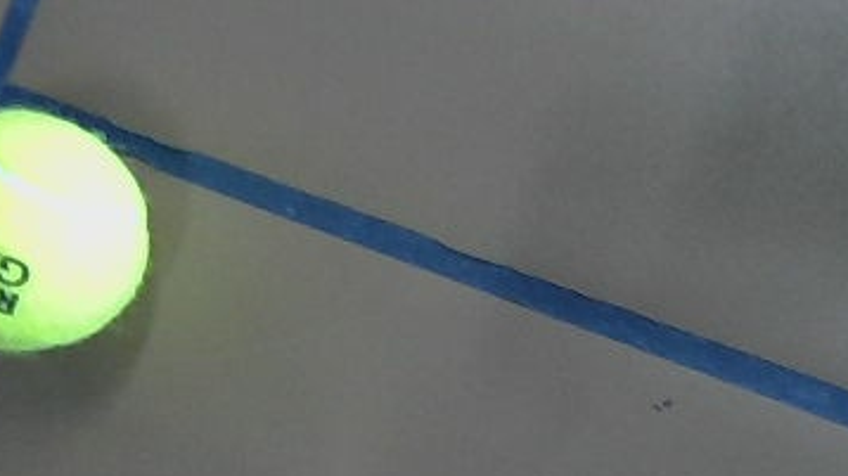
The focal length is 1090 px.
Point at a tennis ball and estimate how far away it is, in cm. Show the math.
Position in the image: (20, 221)
Endpoints: (17, 110), (17, 351)
Size in pixels = 351 - 110 = 241 px
Actual size ≈ 6.8 cm
Depth = focal length * actual size / size in pixels = 1090 * 6.8 / 241 = 30.8 cm
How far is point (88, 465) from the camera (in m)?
0.35
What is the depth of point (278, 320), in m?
0.34
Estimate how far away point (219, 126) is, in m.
0.35
